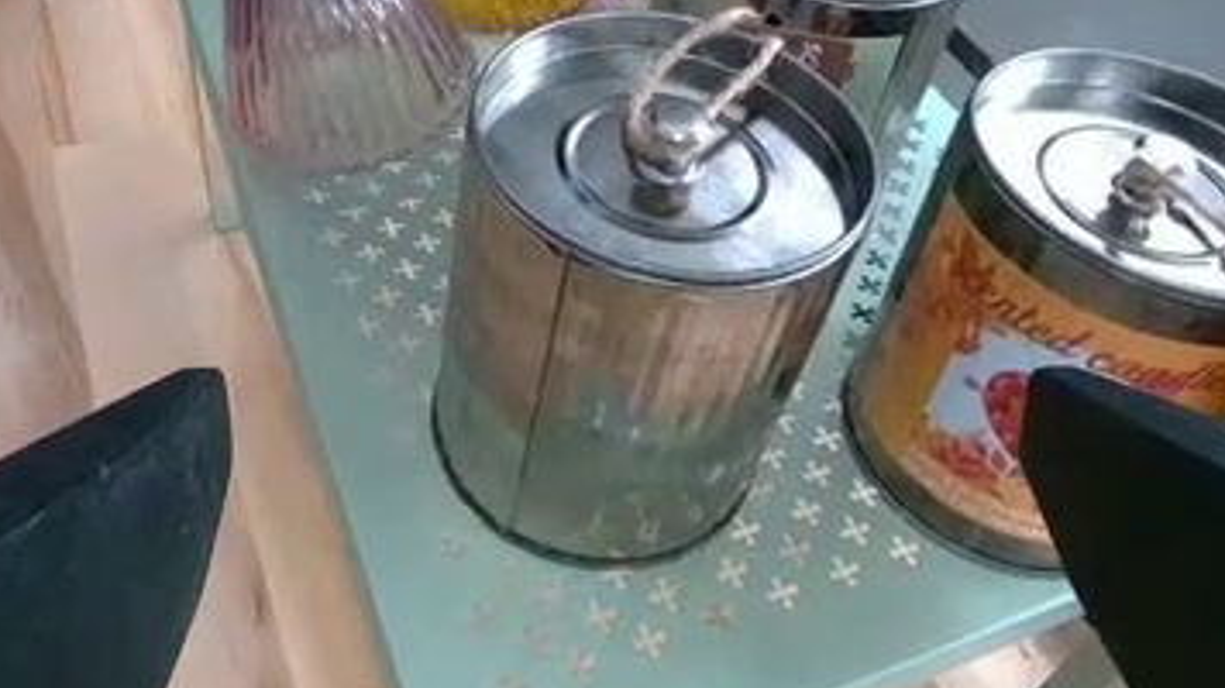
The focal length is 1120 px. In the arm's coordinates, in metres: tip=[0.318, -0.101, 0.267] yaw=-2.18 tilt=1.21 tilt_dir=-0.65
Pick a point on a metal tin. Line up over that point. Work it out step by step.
Metal tin: at (1054, 280)
Going straight down, the gripper lands: below the picture
Offset right in the picture ≈ 0.087 m
Offset up in the picture ≈ 0.074 m
Picture right, in the arm's axes = (cos(yaw), sin(yaw)) = (cos(-2.18), sin(-2.18)) = (-0.572, -0.820)
Picture up, in the arm's axes = (-sin(yaw), cos(yaw)) = (0.820, -0.572)
Move = offset right · picture right + offset up · picture up = 0.087 · (-0.572, -0.820) + 0.074 · (0.820, -0.572) = (0.011, -0.114) m
New position = tip + move = (0.318, -0.101) + (0.011, -0.114) = (0.329, -0.215) m
Length of the move = √(0.011² + (-0.114)²) = 0.115 m
Already lined up (within 0.02 m)? 0.115 ≥ 0.02, so no
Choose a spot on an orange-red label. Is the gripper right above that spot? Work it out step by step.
Orange-red label: at (978, 325)
Going straight down, the gripper lands: below the picture
Offset right in the picture ≈ 0.083 m
Offset up in the picture ≈ 0.081 m
Picture right, in the arm's axes = (cos(yaw), sin(yaw)) = (cos(-2.18), sin(-2.18)) = (-0.572, -0.820)
Picture up, in the arm's axes = (-sin(yaw), cos(yaw)) = (0.820, -0.572)
Move = offset right · picture right + offset up · picture up = 0.083 · (-0.572, -0.820) + 0.081 · (0.820, -0.572) = (0.019, -0.114) m
New position = tip + move = (0.318, -0.101) + (0.019, -0.114) = (0.337, -0.215) m
Length of the move = √(0.019² + (-0.114)²) = 0.116 m
Lined up (within 0.02 m)? 0.116 ≥ 0.02, so no
